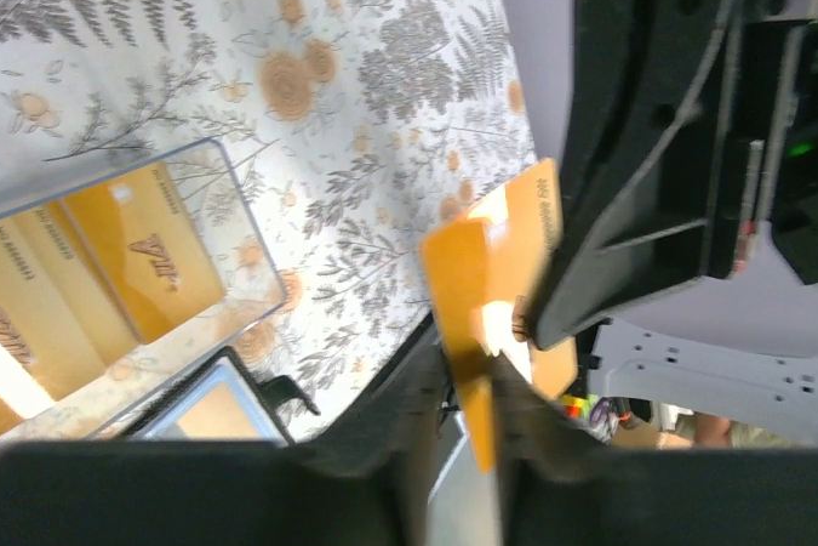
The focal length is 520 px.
- the glossy gold card located at (129,215) maximum length: 81mm.
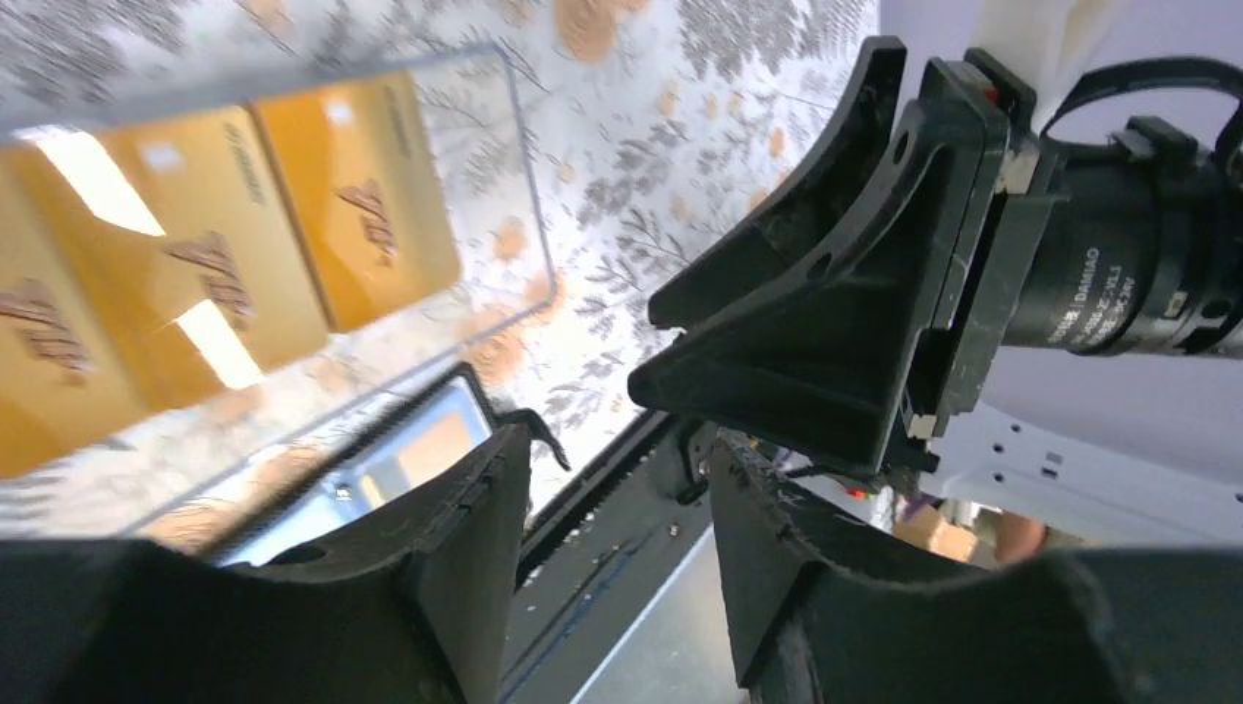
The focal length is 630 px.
- the gold credit card located at (343,131) maximum length: 82mm.
